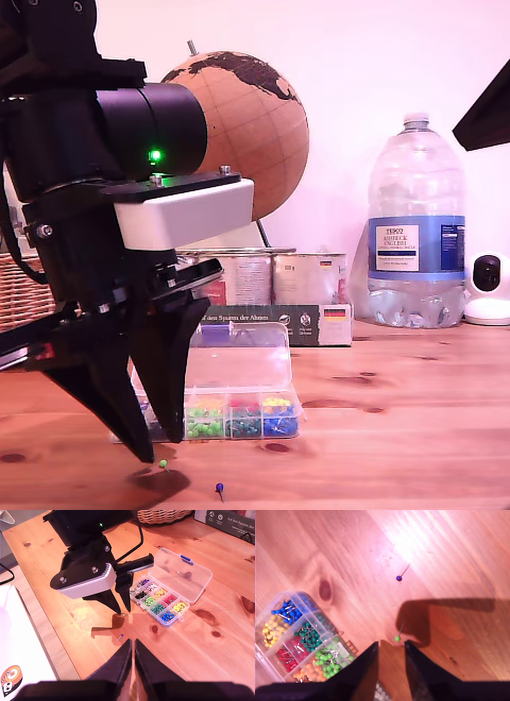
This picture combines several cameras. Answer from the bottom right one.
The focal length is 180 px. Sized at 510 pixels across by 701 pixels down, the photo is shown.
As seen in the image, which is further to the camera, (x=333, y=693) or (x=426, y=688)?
(x=426, y=688)

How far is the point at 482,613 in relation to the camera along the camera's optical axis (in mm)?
117

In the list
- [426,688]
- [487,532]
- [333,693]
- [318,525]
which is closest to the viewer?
[333,693]

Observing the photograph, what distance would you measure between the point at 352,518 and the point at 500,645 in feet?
0.433

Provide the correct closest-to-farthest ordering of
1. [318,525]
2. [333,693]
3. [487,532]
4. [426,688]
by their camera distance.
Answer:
[333,693] < [426,688] < [487,532] < [318,525]

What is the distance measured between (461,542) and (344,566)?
0.082 meters

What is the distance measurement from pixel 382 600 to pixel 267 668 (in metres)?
0.115

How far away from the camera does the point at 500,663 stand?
119mm

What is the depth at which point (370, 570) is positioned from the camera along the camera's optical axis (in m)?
0.131

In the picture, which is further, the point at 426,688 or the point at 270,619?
the point at 270,619

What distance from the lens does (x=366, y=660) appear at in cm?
10.1

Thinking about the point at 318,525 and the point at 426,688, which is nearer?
the point at 426,688

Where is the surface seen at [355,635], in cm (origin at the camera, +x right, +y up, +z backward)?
(-2.3, -2.2, -14.2)

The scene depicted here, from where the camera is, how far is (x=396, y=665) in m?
0.137

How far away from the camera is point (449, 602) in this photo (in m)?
0.121

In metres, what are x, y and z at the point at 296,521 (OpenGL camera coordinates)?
(-0.068, 0.067, -0.139)

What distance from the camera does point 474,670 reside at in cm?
12.4

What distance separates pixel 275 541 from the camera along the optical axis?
0.147 m

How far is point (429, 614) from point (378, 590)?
0.040m

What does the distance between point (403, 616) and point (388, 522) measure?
66mm

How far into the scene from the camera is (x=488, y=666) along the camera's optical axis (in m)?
0.121

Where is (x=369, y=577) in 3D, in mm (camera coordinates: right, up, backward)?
(-11, 22, -132)

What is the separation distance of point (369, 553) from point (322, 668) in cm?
9.6
